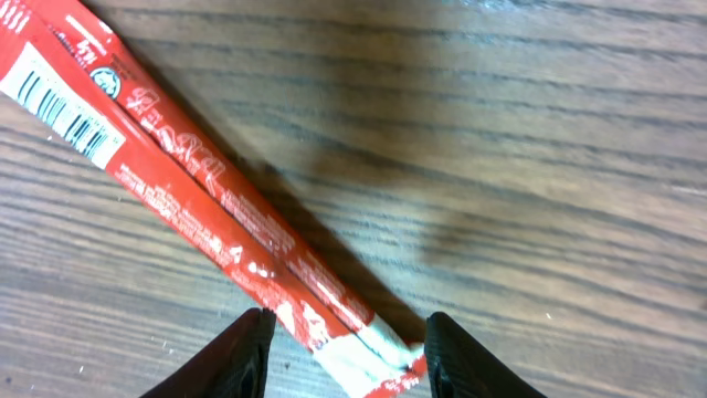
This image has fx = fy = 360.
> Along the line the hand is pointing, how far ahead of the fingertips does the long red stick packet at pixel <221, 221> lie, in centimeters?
Approx. 1.9 cm.
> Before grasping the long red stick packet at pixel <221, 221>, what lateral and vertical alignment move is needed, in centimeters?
That's 3.7 cm to the left and 2.2 cm up.
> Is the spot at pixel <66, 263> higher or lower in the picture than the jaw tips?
In the picture, the spot at pixel <66, 263> appears higher than the jaw tips.
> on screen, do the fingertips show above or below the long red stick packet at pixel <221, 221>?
In the picture, the fingertips are below the long red stick packet at pixel <221, 221>.
